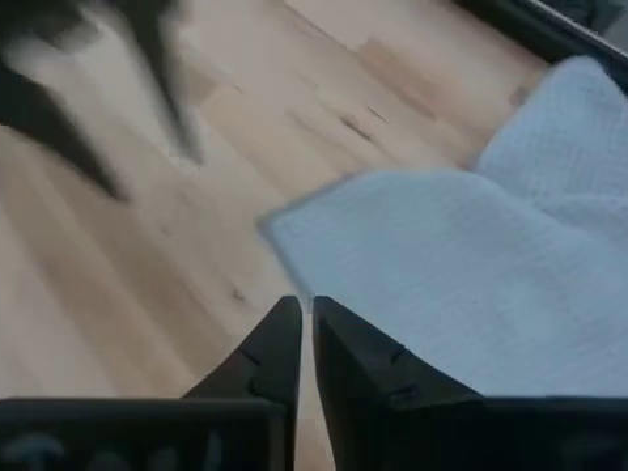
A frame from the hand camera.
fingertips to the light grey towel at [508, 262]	23.1 cm
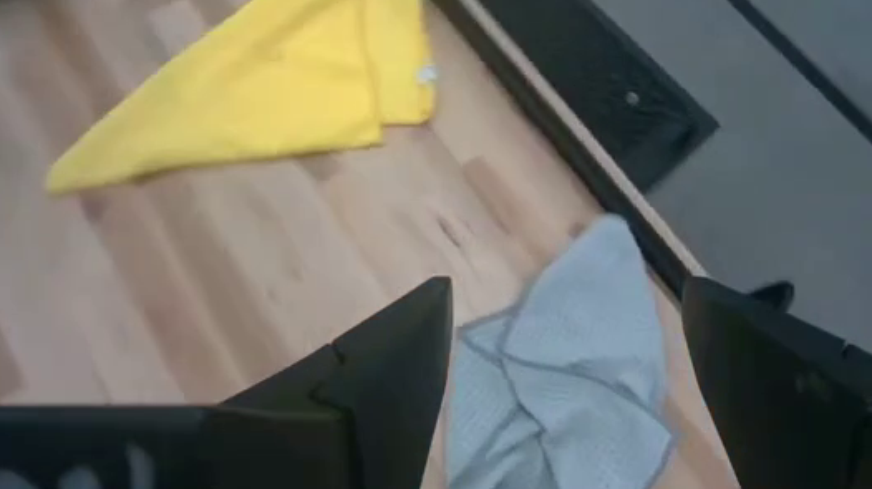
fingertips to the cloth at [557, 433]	38.0 cm
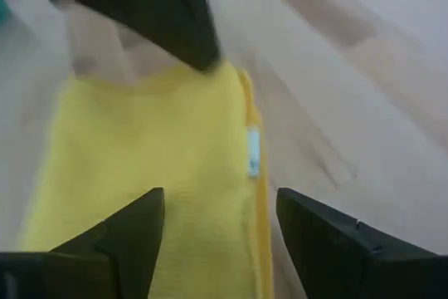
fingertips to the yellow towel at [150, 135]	7.0 cm
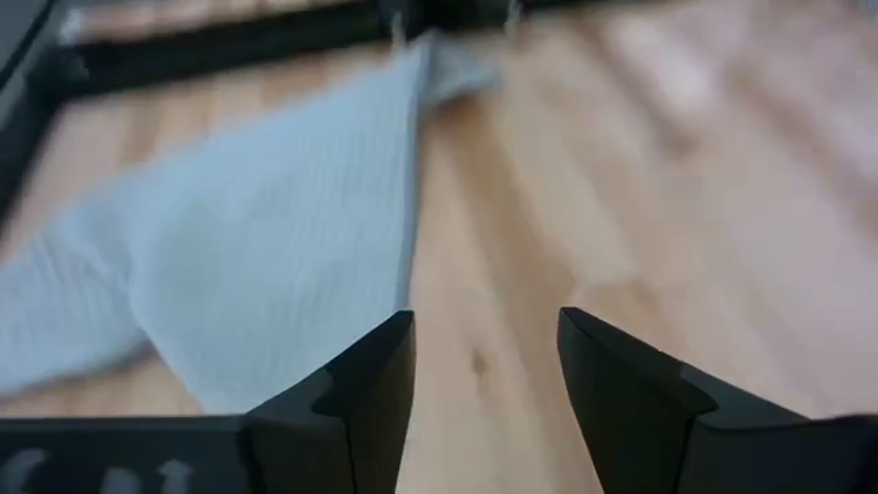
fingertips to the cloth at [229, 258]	22.7 cm
